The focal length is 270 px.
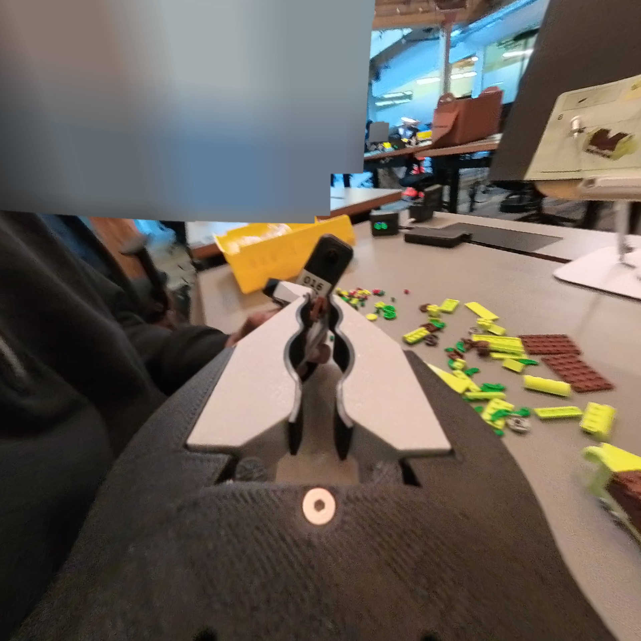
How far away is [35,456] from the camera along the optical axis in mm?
137

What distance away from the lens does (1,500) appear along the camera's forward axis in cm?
11.5

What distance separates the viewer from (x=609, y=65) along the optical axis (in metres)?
0.315

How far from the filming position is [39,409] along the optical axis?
151 millimetres

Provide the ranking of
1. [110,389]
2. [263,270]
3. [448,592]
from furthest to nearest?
[263,270]
[110,389]
[448,592]

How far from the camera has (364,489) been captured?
5.2cm

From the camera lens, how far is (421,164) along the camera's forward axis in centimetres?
335.1

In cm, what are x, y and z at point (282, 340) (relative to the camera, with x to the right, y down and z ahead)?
(-1.4, 0.7, 9.8)

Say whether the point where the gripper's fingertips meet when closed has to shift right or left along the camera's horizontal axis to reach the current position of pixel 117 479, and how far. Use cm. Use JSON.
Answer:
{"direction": "left", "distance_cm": 4.4}

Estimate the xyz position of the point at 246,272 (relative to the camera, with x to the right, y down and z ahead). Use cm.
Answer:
(-15.3, -9.9, 55.9)

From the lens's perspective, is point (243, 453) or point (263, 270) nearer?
point (243, 453)

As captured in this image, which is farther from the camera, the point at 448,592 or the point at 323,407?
the point at 323,407

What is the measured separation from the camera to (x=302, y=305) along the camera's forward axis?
4.72 inches

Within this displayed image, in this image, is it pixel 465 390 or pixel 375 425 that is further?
pixel 465 390

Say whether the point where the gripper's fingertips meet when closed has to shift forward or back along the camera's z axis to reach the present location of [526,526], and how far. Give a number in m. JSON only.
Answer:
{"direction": "back", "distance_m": 0.102}

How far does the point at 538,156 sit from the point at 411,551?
512 mm

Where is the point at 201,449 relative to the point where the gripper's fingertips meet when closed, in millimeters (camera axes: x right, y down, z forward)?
(-28, 45, -89)

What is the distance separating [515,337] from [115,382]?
0.417 meters

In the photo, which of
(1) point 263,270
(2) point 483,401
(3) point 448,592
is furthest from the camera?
(1) point 263,270

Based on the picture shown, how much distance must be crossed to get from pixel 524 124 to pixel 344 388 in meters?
0.518

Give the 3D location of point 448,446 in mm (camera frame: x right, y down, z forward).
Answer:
(31, 30, 64)

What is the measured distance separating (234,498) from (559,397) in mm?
310

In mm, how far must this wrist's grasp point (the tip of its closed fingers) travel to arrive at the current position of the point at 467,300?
342

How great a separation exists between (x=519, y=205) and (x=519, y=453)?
328.8cm

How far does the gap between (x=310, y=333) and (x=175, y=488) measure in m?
0.156

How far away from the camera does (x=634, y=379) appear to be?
24.9 centimetres

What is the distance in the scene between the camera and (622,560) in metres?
0.155
